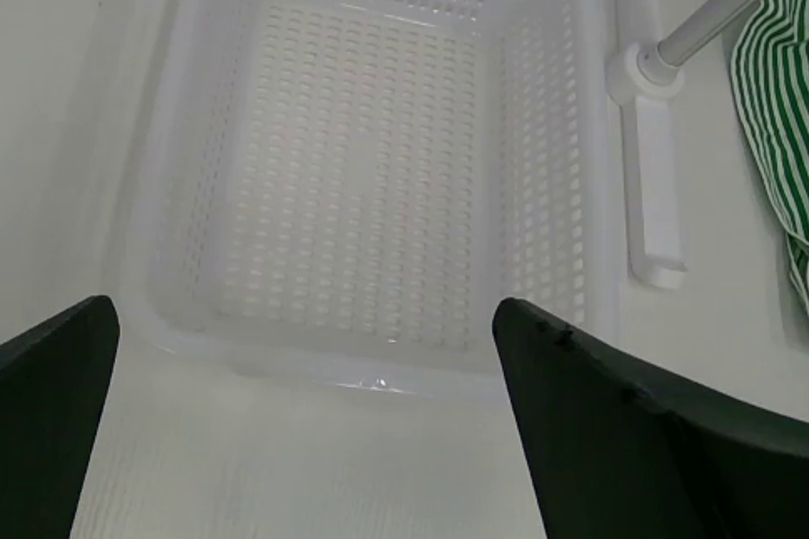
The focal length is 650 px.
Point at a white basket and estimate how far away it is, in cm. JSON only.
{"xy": [374, 157], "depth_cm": 47.9}
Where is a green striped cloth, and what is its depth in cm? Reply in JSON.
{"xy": [793, 45], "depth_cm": 56.2}
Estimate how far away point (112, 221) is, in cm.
43.6
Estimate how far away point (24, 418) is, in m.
0.103
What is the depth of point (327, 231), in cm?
45.4
